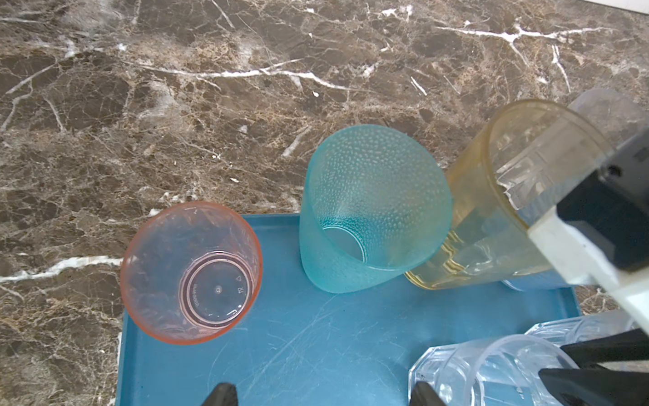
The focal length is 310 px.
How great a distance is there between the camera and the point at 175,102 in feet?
0.957

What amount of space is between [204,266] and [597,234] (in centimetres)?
23.3

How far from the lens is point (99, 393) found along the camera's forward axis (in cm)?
20.2

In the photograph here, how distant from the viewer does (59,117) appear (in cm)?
26.7

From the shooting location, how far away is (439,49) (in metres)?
0.381

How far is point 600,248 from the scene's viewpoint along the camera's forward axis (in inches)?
4.25

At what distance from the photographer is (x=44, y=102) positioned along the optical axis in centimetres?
26.9

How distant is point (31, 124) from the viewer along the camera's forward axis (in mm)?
260

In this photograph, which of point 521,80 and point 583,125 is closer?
point 583,125

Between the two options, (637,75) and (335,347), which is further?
(637,75)

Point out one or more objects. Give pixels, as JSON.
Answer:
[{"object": "teal glass", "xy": [375, 210]}, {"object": "pink glass", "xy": [193, 272]}, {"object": "yellow glass", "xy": [516, 192]}]

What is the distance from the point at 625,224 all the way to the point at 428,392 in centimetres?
8.4

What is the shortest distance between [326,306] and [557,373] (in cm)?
15.0

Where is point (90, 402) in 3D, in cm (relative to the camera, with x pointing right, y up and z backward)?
(-16.2, -12.9, -20.0)

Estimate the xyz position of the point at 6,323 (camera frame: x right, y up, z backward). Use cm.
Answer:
(-22.5, -8.0, -20.7)

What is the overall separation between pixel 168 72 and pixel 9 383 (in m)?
0.260

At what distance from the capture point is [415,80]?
14.05 inches

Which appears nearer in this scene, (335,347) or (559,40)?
(335,347)
